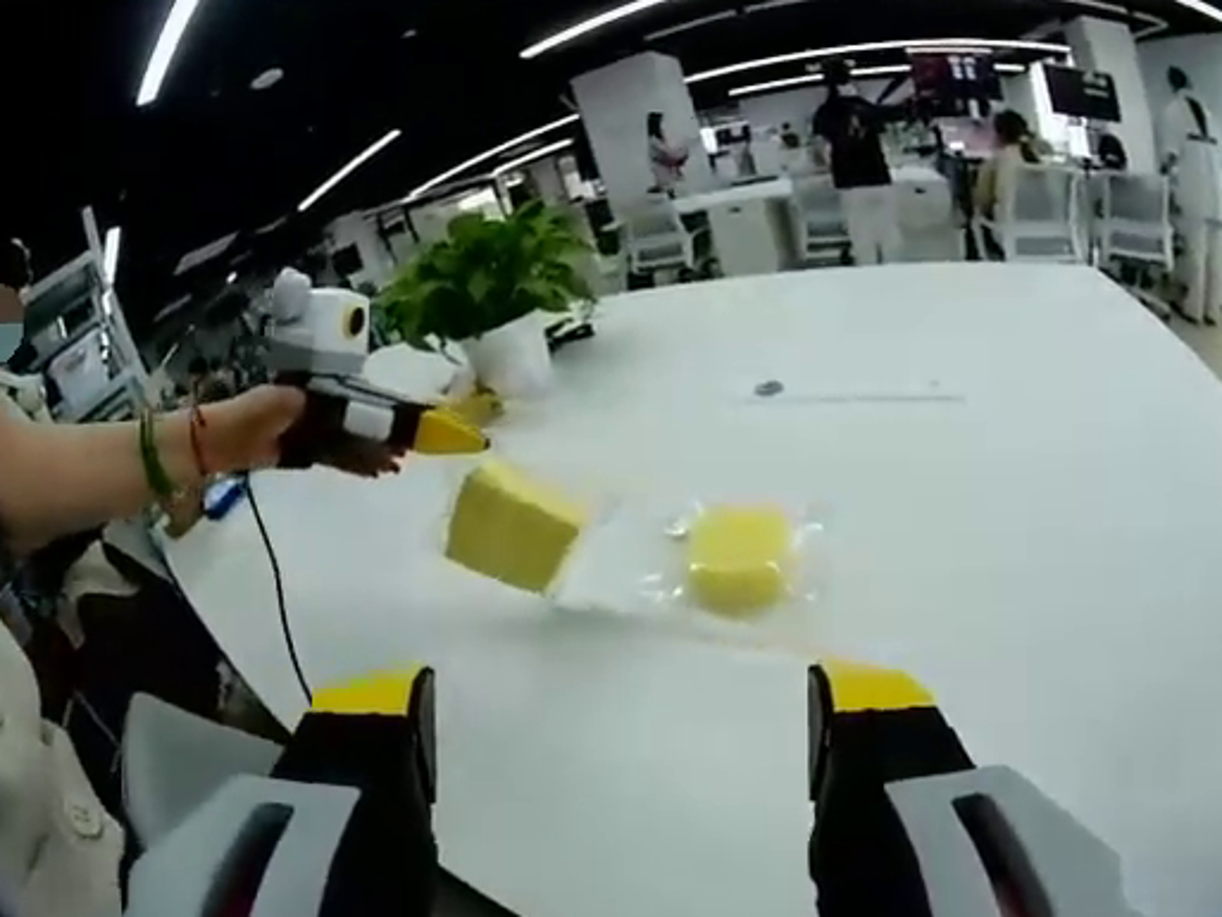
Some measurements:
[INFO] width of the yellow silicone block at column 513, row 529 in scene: 0.08 metres.
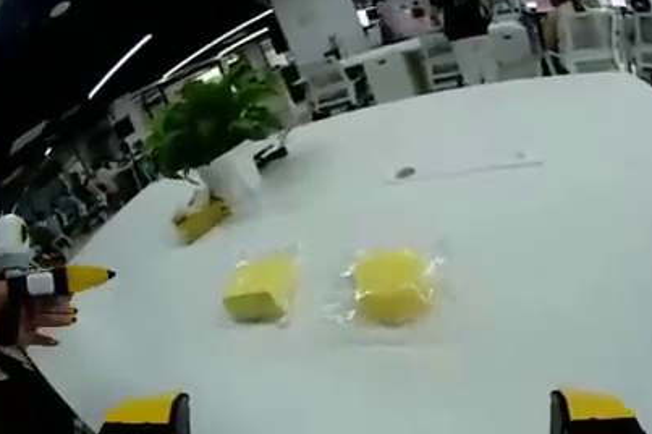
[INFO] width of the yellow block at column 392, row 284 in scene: 0.08 metres.
